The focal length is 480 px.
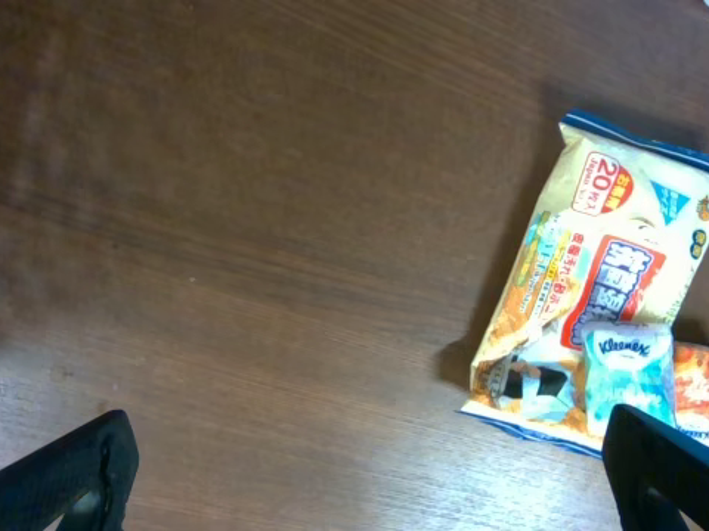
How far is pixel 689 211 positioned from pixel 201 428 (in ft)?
1.190

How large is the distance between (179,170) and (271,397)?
0.540 feet

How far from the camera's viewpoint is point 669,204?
308 mm

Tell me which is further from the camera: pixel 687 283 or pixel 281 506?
pixel 281 506

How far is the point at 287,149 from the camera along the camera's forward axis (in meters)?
0.313

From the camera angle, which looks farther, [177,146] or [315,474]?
[315,474]

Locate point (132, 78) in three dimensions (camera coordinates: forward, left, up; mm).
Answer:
(298, 136, 114)

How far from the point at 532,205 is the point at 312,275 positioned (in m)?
0.162

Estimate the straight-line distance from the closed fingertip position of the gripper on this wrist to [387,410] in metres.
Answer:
0.265

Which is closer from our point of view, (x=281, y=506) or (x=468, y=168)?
(x=468, y=168)

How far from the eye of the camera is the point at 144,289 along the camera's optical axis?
1.044ft

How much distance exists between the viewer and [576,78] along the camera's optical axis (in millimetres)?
323

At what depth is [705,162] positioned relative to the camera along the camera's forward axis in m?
0.306

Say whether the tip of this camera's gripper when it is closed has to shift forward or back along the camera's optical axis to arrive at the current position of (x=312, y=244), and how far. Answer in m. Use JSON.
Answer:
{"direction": "forward", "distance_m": 0.229}

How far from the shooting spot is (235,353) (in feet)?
1.086

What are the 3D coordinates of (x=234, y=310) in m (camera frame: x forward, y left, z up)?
(0.326, 0.081, -0.030)

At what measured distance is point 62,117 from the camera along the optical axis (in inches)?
11.71

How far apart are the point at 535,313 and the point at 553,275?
0.095 feet

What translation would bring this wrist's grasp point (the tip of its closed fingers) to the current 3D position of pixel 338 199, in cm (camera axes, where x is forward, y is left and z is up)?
(22.6, 1.3, 7.8)

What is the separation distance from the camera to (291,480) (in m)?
0.351

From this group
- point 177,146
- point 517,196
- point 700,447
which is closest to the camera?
point 700,447

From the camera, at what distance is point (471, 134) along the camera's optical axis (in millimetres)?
323

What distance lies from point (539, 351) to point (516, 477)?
0.111m

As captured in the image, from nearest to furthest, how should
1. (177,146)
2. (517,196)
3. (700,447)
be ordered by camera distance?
(700,447)
(177,146)
(517,196)

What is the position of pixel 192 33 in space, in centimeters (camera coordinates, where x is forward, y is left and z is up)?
(29.7, 9.9, 14.3)

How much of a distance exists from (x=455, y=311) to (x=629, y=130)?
0.181 metres

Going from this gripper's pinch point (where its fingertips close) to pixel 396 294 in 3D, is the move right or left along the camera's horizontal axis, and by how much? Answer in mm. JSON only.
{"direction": "right", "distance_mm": 27}
